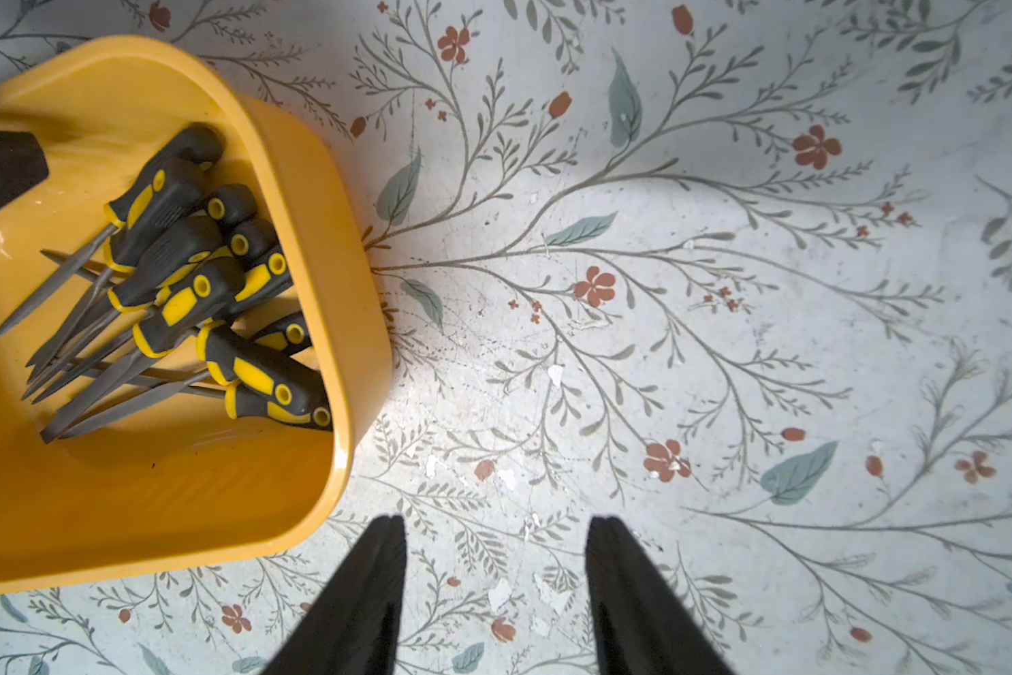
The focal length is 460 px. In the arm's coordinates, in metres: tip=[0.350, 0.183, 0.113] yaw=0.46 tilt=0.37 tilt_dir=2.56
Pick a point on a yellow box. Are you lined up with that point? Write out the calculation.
Yellow box: at (186, 487)
Going straight down, the gripper lands at: (550, 367)
Gap right in the picture ≈ -0.164 m
Gap up in the picture ≈ -0.057 m
Picture right, in the arm's axes = (cos(yaw), sin(yaw)) = (cos(0.46), sin(0.46)) = (0.896, 0.444)
Picture up, in the arm's axes = (-sin(yaw), cos(yaw)) = (-0.444, 0.896)
Move = gap right × picture right + gap up × picture up = -0.164 × (0.896, 0.444) + (-0.057) × (-0.444, 0.896) = (-0.122, -0.124) m
New position = tip + move = (0.350, 0.183) + (-0.122, -0.124) = (0.228, 0.059) m
Distance to move = √((-0.122)² + (-0.124)²) = 0.174 m
Lined up (within 0.02 m)? 0.174 ≥ 0.02, so no
